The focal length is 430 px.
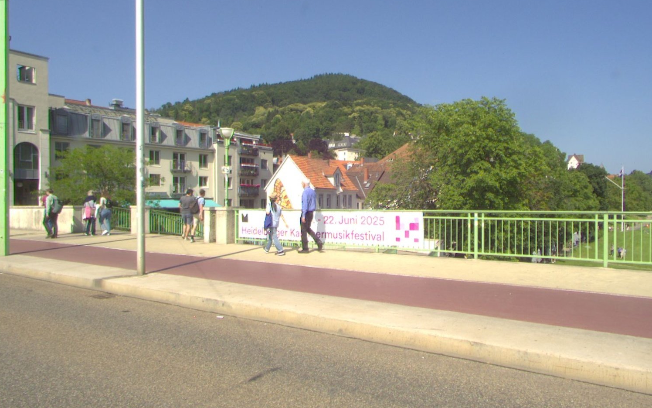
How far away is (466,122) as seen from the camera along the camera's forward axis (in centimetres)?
3029

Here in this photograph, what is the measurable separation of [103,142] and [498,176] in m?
40.0

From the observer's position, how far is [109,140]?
46.7m

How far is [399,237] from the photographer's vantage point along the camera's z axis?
1036 centimetres

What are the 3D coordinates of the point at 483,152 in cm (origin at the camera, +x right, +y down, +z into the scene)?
(1048, -323, 2789)

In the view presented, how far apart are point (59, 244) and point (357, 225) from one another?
9448mm

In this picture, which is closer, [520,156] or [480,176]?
[480,176]

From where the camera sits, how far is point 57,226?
16.1 metres

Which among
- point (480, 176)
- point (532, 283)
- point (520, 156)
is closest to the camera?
point (532, 283)

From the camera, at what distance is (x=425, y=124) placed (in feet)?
110

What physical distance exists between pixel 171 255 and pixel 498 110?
25.0 meters

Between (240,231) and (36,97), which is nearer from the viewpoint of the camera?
(240,231)

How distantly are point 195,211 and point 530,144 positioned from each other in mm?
29923

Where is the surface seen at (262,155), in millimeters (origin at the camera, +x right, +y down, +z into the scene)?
(-9119, -6786, 62563)

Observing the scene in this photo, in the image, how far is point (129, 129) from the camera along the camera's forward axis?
48777 mm

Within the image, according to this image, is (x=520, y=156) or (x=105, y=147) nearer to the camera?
(x=520, y=156)

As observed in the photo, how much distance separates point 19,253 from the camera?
38.2ft

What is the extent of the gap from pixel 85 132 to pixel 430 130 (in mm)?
35352

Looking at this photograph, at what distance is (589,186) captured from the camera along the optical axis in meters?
75.4

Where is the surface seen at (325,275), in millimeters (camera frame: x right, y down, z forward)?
(3, 1251, 7824)

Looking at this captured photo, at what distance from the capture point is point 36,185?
42.8 metres

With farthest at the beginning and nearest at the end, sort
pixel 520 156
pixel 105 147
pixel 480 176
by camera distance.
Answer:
pixel 105 147 → pixel 520 156 → pixel 480 176

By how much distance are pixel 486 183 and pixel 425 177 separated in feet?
20.0
